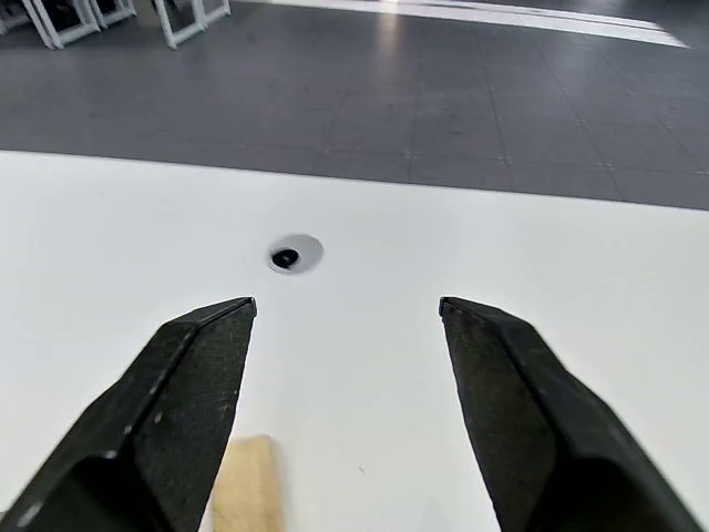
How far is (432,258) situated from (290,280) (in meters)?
0.143

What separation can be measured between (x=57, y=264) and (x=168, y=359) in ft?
1.234

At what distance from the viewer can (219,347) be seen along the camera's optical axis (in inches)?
3.21

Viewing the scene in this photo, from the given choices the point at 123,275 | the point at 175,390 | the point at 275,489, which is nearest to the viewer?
the point at 175,390

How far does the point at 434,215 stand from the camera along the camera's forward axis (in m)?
0.378

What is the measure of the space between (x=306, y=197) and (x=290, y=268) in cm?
11.3

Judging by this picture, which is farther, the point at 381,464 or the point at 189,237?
the point at 189,237

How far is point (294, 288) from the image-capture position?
0.314 meters

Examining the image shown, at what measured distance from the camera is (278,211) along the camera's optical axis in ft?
1.268

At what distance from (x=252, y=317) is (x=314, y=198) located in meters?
0.317

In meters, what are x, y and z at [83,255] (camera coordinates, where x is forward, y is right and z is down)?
(0.342, -0.270, -0.032)

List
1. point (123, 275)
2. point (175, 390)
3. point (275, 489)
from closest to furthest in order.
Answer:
1. point (175, 390)
2. point (275, 489)
3. point (123, 275)

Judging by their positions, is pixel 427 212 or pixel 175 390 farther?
pixel 427 212

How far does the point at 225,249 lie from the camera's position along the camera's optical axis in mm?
348

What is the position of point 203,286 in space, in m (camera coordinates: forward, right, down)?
(0.317, -0.138, -0.001)

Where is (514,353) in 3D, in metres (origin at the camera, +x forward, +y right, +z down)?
(0.065, 0.032, 0.013)

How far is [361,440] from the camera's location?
0.232 m

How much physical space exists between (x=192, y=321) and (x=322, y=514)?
7.27 inches

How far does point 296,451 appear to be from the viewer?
227 mm

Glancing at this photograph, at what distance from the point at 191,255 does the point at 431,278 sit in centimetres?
24.1

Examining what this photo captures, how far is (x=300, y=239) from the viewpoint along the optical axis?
13.99 inches

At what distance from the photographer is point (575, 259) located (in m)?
0.336

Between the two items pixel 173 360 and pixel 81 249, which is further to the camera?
pixel 81 249
